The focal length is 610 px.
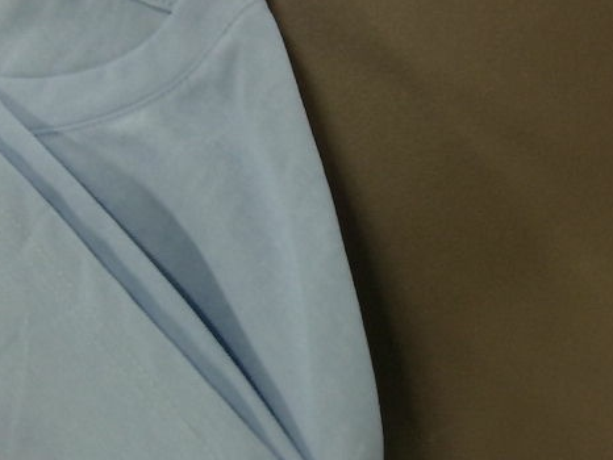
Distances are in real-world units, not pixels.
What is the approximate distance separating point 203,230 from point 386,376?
0.234 feet

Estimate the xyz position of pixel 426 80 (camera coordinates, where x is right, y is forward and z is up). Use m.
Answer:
(0.036, 0.180, 0.044)

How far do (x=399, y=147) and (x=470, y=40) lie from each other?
0.122 ft

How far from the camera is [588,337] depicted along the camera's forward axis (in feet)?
0.576

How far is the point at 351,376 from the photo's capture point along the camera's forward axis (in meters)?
0.155

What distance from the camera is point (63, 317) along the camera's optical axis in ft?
0.649

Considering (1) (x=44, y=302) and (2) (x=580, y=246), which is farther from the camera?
(1) (x=44, y=302)

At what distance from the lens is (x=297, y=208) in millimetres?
178

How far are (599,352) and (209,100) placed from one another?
5.38 inches

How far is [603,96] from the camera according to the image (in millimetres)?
173

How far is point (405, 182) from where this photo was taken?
7.15 inches

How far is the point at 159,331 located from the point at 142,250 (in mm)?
27

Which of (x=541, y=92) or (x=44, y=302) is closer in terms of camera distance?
(x=541, y=92)

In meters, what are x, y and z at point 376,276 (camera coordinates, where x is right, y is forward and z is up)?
(0.021, 0.183, -0.014)

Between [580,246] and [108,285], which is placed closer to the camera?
[580,246]

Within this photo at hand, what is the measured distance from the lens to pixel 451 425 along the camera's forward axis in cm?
18.1

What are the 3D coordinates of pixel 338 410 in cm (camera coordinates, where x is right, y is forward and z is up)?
(0.8, 15.4, -4.5)

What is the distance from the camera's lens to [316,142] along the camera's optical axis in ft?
0.608

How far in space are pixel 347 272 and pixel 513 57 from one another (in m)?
0.079

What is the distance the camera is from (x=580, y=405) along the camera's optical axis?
17.6 cm

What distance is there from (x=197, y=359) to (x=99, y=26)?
112 millimetres
